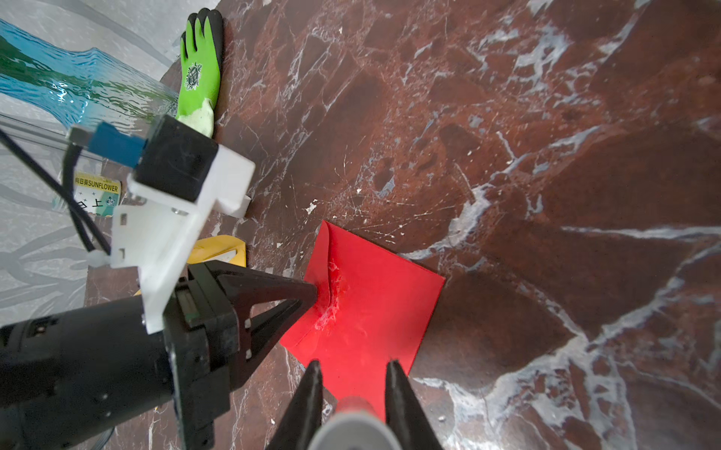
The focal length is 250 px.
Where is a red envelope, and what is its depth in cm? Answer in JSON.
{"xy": [364, 325], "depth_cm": 18.6}
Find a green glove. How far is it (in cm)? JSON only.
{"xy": [201, 39], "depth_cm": 38.7}
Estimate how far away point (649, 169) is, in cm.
12.0
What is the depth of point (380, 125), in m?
0.207
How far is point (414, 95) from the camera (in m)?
0.194
